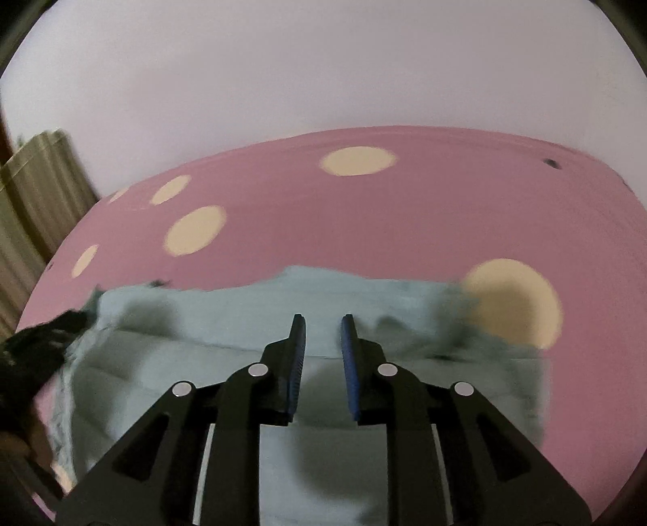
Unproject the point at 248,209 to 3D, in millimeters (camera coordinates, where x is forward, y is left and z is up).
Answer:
(323, 101, 80)

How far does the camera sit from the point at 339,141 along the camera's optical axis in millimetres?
411

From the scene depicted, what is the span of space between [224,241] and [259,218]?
0.052 metres

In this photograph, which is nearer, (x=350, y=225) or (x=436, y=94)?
(x=350, y=225)

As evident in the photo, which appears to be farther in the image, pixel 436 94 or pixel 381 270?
pixel 436 94

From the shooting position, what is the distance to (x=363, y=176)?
12.64 inches

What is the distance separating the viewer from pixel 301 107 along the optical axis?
460 millimetres

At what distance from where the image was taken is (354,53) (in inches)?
13.97

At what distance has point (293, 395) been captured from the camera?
0.235ft

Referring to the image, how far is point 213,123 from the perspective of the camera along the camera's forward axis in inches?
19.83

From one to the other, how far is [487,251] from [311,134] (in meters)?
0.410

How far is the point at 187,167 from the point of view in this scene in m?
0.528

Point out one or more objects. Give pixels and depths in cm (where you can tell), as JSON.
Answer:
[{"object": "garment", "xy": [182, 356]}, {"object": "sheet", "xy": [364, 227], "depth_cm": 25.8}]

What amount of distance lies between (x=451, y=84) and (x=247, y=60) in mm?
424

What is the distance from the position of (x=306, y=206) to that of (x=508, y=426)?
28.9 centimetres

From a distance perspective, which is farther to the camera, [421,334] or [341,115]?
[341,115]

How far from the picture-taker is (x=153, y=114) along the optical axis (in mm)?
483

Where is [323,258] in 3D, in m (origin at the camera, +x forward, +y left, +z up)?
(0.244, 0.001, 0.010)
